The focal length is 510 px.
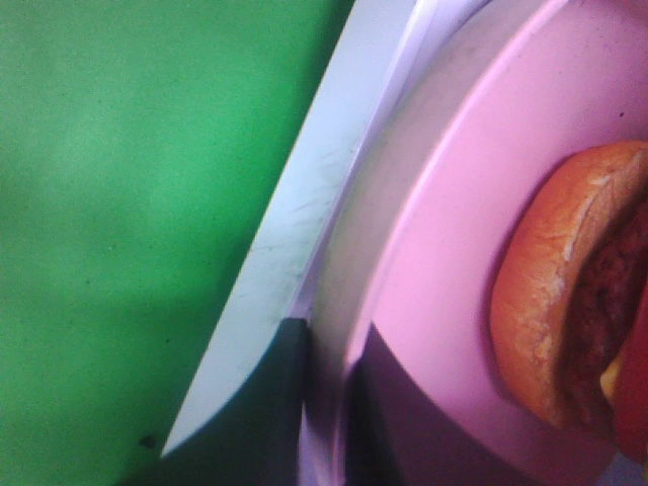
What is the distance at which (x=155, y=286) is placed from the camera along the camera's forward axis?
0.168 metres

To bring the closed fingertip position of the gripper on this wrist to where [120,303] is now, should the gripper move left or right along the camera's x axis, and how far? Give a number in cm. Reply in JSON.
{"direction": "left", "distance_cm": 6.5}

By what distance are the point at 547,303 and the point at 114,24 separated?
5.69 inches

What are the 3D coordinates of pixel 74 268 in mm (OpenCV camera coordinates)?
(-74, 13, 151)

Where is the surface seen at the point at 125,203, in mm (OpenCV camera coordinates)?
(-61, -7, 155)

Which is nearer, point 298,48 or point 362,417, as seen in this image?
point 362,417

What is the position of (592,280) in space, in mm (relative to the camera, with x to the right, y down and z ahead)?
(77, 16, 147)

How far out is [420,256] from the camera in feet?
0.443

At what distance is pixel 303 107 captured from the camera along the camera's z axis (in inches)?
7.32

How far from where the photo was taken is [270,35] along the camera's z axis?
17.2 cm

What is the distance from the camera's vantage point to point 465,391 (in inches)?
6.29

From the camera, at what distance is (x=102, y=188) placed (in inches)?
5.92

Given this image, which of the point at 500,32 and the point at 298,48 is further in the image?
the point at 298,48

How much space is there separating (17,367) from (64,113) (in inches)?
2.91

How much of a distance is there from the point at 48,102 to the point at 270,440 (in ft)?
0.370

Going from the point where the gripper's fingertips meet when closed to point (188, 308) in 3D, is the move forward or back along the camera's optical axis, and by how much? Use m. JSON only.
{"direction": "forward", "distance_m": 0.058}

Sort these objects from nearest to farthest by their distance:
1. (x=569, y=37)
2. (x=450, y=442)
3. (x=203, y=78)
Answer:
1. (x=450, y=442)
2. (x=569, y=37)
3. (x=203, y=78)

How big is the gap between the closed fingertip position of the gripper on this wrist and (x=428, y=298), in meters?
0.038

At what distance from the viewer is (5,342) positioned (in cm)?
14.4

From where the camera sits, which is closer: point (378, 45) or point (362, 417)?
point (362, 417)

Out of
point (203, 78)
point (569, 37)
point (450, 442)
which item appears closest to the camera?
point (450, 442)

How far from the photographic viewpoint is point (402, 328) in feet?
0.450

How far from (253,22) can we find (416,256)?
9.4 cm

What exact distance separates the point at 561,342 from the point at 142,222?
0.432ft

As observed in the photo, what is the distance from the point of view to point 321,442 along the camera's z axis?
9.9 centimetres

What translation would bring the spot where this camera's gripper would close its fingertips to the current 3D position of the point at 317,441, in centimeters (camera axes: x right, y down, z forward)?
(-0.2, 1.2, -2.0)

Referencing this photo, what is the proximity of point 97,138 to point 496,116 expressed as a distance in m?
0.110
